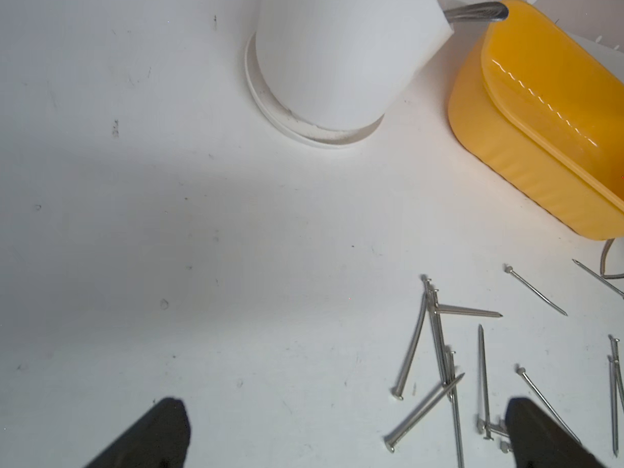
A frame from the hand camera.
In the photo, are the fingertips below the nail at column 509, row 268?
yes
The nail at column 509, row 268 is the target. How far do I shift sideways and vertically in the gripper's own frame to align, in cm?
14.2 right, 8.6 down
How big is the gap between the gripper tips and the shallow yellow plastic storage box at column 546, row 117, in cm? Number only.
42.4
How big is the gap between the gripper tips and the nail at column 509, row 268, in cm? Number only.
25.3
